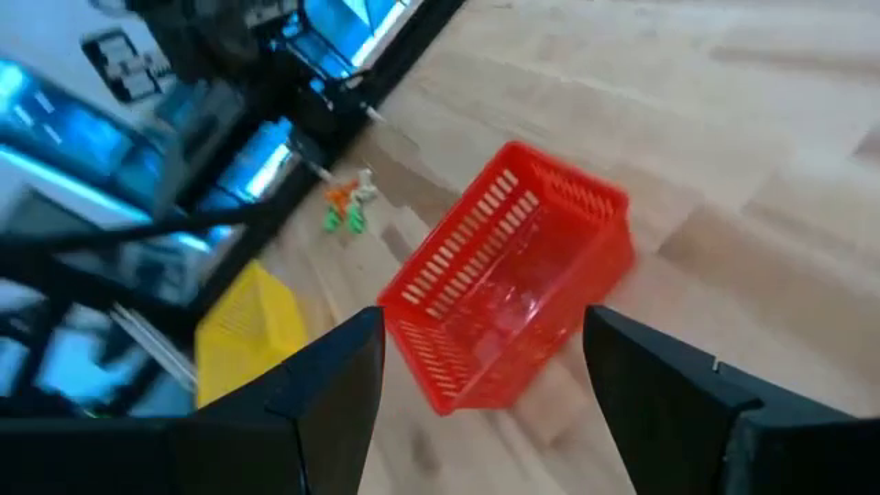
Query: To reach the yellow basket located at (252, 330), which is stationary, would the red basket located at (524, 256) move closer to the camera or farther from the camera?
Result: Farther.
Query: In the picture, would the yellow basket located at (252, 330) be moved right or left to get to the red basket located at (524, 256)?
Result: Right.
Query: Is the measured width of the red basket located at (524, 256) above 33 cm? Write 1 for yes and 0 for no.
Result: 0
